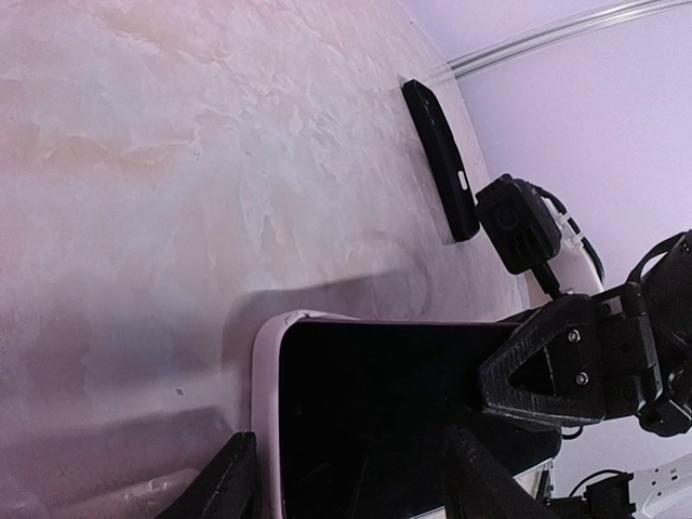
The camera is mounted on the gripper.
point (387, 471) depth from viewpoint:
10.8 centimeters
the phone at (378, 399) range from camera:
11.7 centimeters
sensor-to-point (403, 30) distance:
40.6 centimeters
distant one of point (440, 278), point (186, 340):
point (440, 278)
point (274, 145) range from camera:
14.6 centimeters
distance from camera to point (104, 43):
8.6 centimeters
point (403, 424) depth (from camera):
11.8 centimeters
